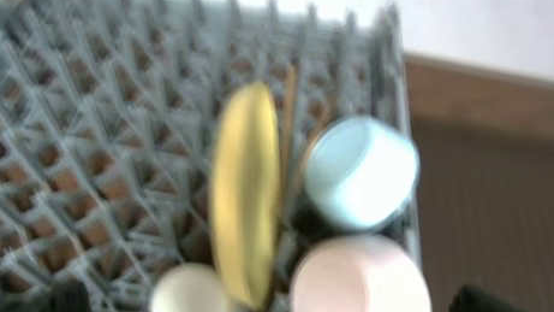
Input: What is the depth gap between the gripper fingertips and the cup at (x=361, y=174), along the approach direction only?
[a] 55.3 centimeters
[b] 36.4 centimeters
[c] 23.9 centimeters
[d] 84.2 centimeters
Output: c
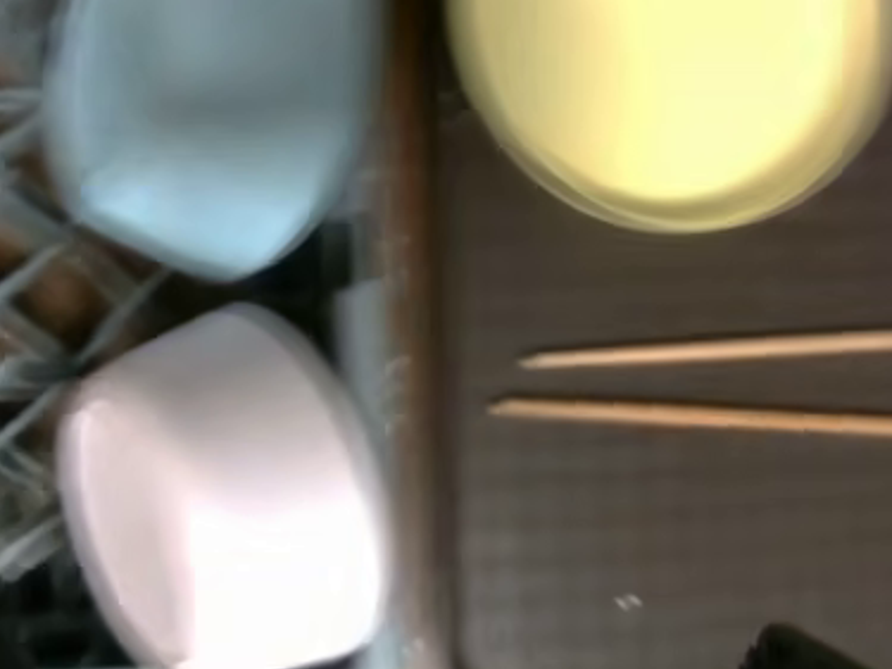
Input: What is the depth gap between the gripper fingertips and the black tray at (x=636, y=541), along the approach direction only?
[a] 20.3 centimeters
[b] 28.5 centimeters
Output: a
